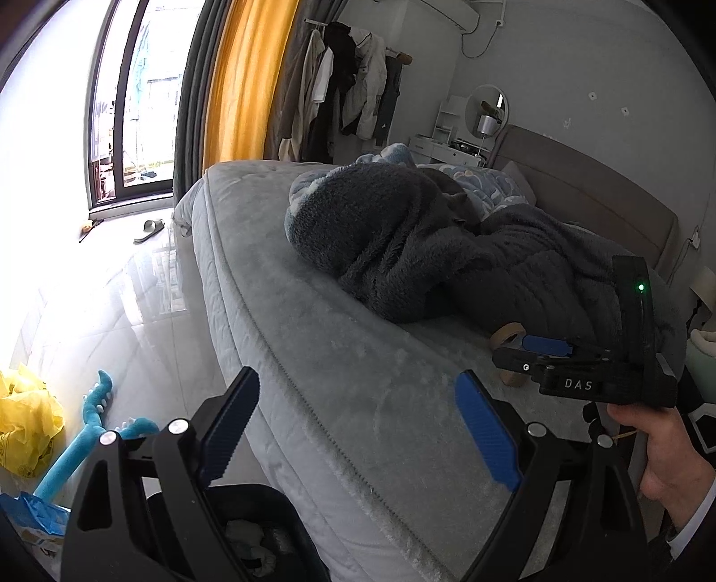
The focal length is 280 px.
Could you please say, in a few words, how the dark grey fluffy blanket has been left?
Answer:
Rumpled and bunched up
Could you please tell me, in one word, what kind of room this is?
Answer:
Bedroom
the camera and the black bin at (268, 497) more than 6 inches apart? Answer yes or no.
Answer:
yes
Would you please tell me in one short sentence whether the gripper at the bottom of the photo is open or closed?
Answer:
The gripper is open, with its two jaws spread apart.
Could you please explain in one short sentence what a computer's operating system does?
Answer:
An operating system manages a computer's hardware and lets other programs run on it.
